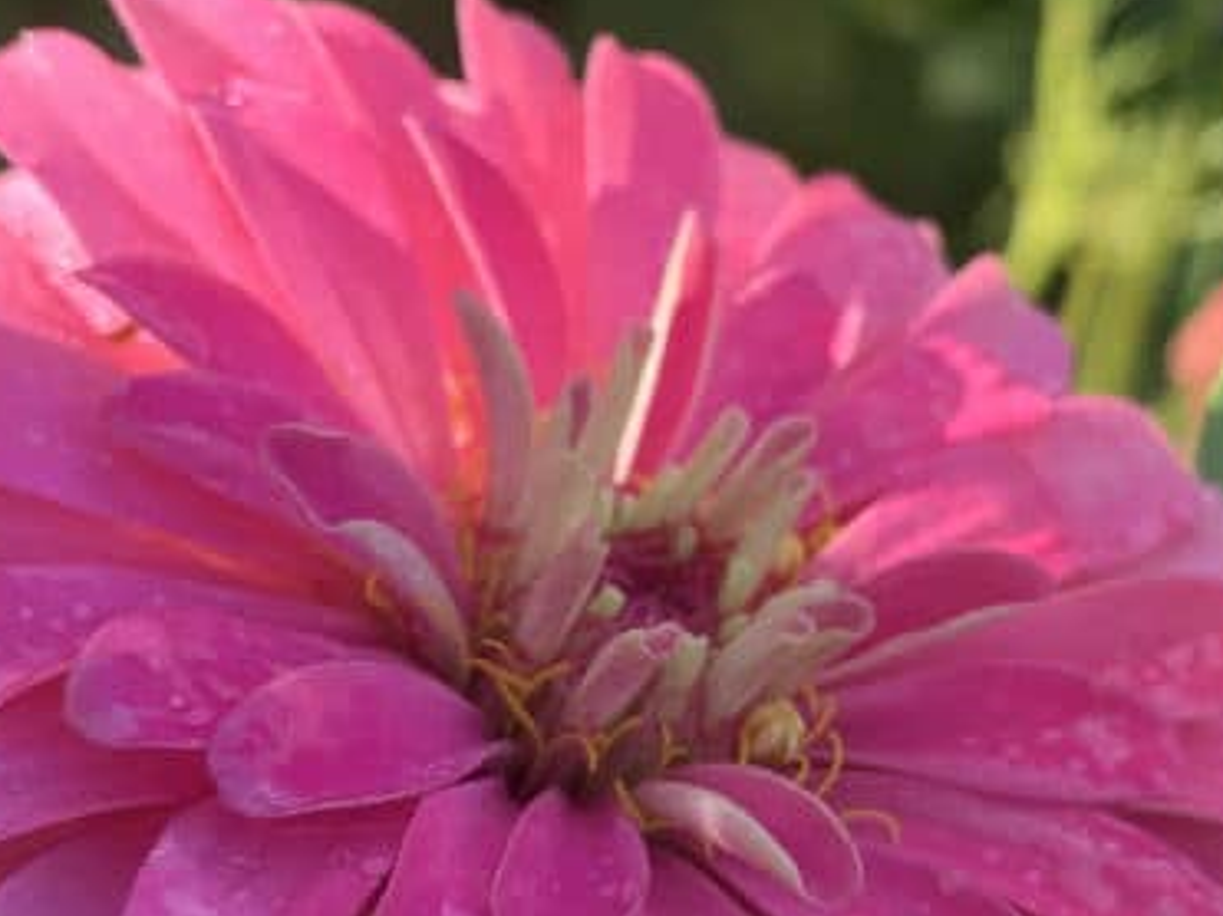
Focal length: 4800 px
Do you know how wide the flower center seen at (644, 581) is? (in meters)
0.018 m

